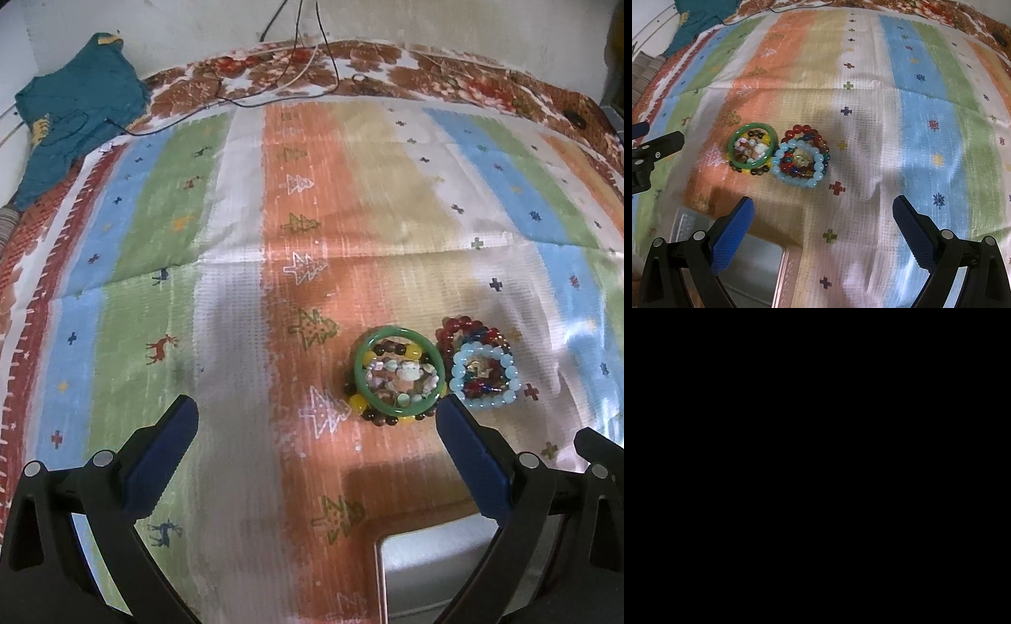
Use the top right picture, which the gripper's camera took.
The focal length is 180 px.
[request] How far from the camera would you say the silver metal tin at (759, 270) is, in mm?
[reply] 164 mm.
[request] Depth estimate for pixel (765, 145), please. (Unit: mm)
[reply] 241 mm.
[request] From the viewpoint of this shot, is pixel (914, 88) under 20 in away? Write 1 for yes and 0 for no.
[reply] 1
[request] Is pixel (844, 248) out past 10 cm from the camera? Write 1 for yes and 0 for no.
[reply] 1
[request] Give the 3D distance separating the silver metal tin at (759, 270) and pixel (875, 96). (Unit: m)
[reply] 0.292 m.
